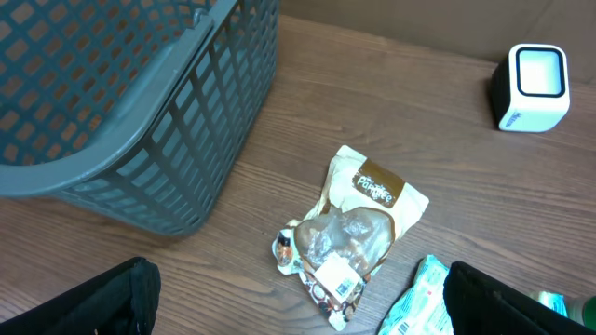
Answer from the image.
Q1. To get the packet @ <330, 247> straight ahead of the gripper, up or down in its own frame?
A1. Down

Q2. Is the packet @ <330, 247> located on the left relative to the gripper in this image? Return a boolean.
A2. False

